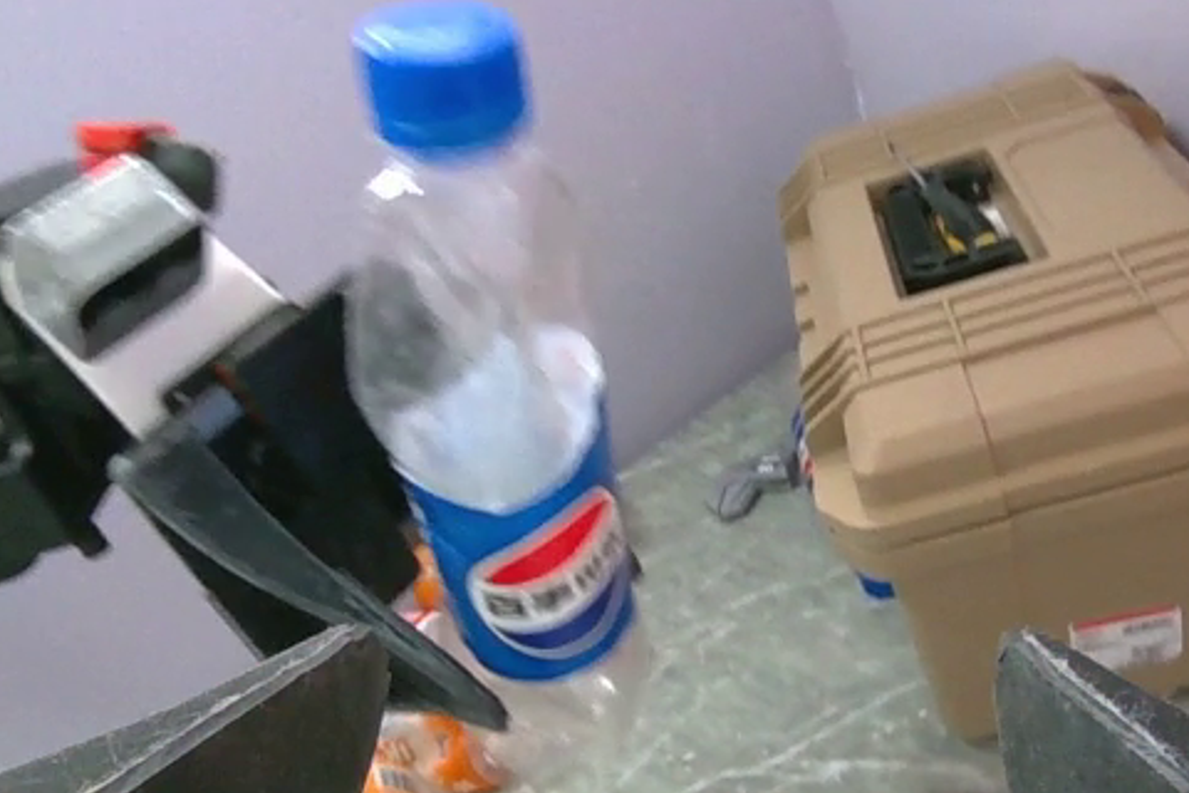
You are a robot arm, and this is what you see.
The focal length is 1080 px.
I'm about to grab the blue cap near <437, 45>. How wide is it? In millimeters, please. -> 29 millimeters
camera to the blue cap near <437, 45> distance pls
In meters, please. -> 0.193 meters
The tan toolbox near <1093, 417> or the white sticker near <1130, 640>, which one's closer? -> The tan toolbox
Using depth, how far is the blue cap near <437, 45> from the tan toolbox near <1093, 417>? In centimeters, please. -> 33.5 centimeters
